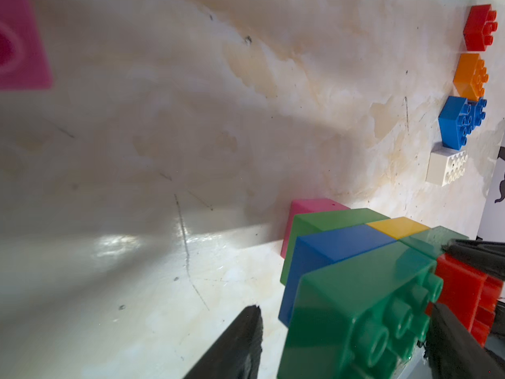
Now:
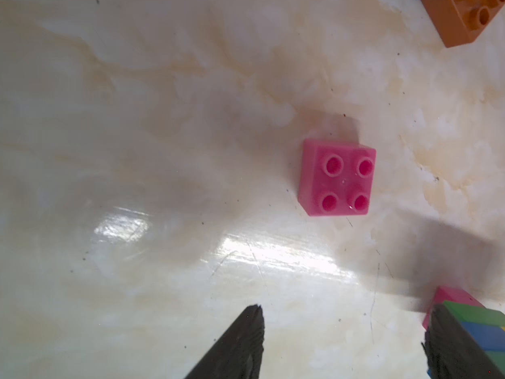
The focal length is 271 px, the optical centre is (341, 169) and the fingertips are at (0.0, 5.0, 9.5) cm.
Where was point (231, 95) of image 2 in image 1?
out of view
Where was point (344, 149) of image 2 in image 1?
out of view
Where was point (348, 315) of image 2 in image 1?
[141, 292]
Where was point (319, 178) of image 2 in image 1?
out of view
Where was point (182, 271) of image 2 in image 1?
out of view
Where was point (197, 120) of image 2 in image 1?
out of view
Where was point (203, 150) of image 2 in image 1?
out of view
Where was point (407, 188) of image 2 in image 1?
[193, 55]
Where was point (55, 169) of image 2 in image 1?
out of view
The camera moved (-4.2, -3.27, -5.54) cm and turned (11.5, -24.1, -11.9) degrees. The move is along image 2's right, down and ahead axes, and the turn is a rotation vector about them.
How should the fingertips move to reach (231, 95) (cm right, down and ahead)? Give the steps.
Same point in image 1: out of view, so can't triangulate
Depth by eye ≈ 11.7 cm
Right of the camera ≈ -4.7 cm
Down from the camera ≈ -3.0 cm
From the fingertips = (right, down, depth) - fingertips = (-4.7, -3.0, 11.7) - (0.0, 5.0, 9.5) = (-4.7, -8.0, 2.2) cm
Is that point where the fingertips would close? no
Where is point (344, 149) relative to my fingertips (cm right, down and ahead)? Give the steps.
Same point in image 1: out of view, so can't triangulate
Depth by eye ≈ 12.2 cm
Right of the camera = (x - centre x) * depth / focal length = (344 - 341) * 12.2 / 271 = 0.1 cm
Down from the camera = (y - centre y) * depth / focal length = (149 - 169) * 12.2 / 271 = -0.9 cm
From the fingertips = (right, down, depth) - fingertips = (0.1, -0.9, 12.2) - (0.0, 5.0, 9.5) = (0.1, -5.9, 2.7) cm
Is that point where the fingertips would close? no
